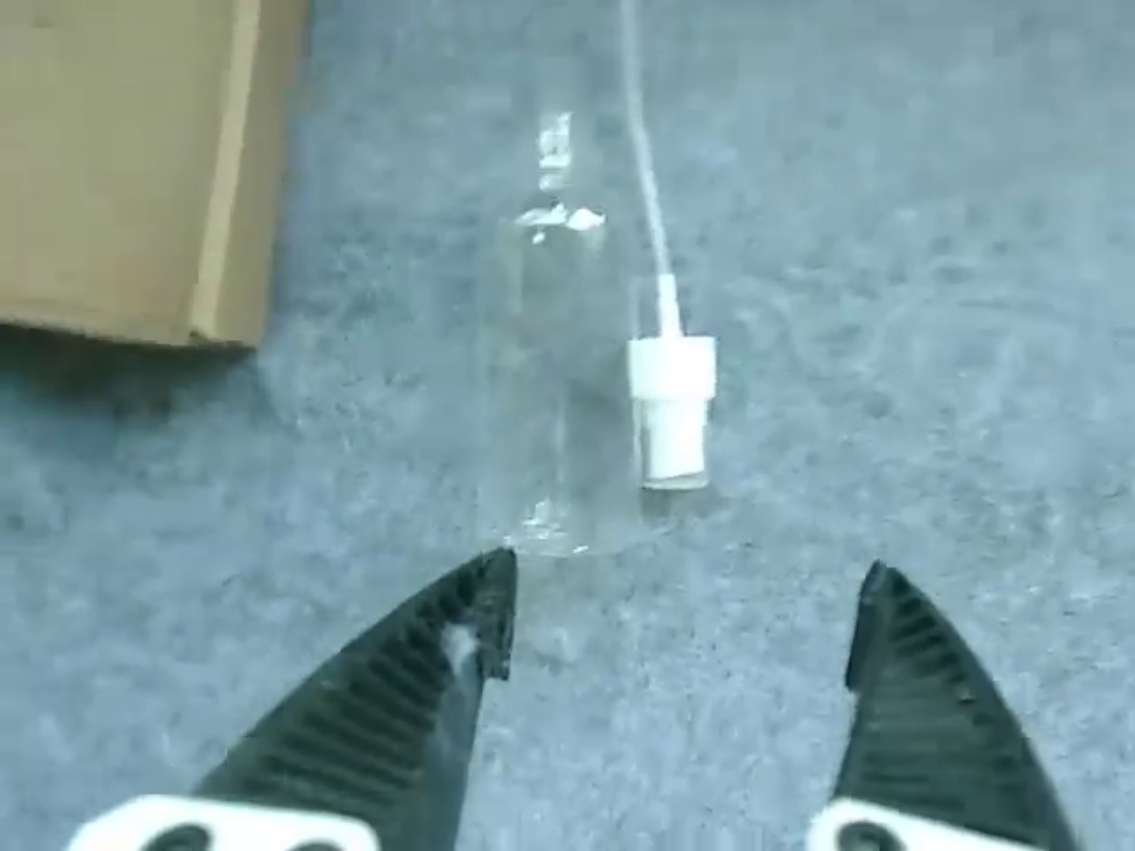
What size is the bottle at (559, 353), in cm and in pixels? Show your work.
Real span ≈ 12.9 cm
Edge pixels: (559, 103), (559, 555)
Apparent span = 555 − 103 = 452 px
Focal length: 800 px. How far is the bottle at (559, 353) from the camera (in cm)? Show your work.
Depth = focal length × real span ÷ apparent span = 800 × 12.9 ÷ 452 = 22.8 cm
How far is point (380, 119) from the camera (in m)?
0.223
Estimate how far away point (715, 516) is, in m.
0.232
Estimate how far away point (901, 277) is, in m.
0.236
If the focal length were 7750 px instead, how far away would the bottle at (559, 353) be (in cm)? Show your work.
Depth = focal length × real span ÷ apparent span = 7750 × 12.9 ÷ 452 = 221.2 cm
